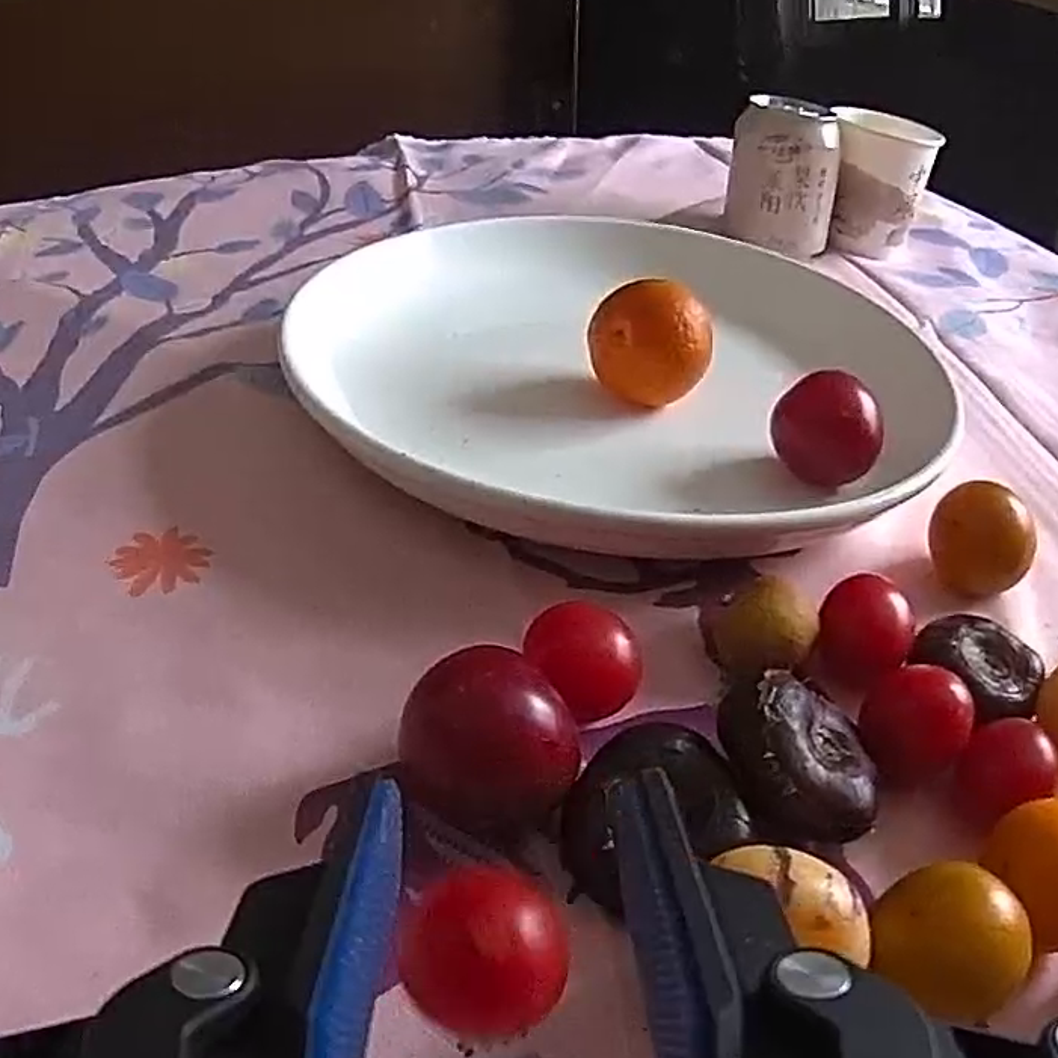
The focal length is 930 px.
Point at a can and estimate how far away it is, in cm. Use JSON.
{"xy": [784, 160], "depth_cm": 47.1}
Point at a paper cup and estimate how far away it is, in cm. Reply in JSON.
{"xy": [883, 154], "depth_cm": 47.5}
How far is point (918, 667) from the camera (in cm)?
21.4
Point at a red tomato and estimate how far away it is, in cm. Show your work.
Location: (581, 645)
Edges: (549, 607), (625, 702)
Size in the image = √((625 − 549)² + (702 − 607)²) = 122 px
Actual size ≈ 3.0 cm
Depth = focal length × actual size / size in the image = 930 × 3.0 / 122 = 22.9 cm
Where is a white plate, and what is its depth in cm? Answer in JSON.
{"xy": [439, 344], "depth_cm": 37.2}
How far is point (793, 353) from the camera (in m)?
0.39
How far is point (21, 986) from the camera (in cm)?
16.5
